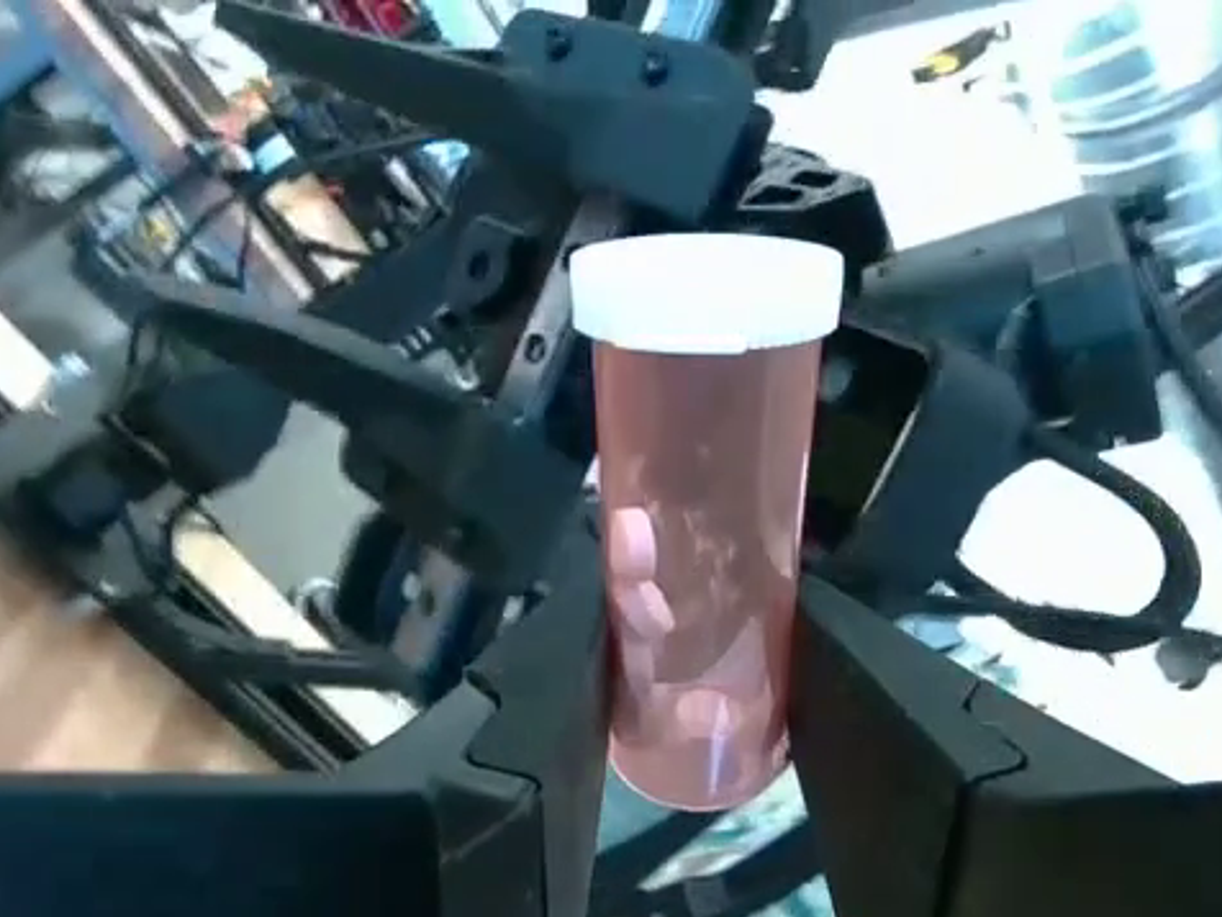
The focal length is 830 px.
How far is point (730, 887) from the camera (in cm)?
77.1
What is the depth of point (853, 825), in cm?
7.9
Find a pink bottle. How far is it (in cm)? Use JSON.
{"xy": [704, 306], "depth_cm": 7.6}
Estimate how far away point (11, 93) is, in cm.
134.2
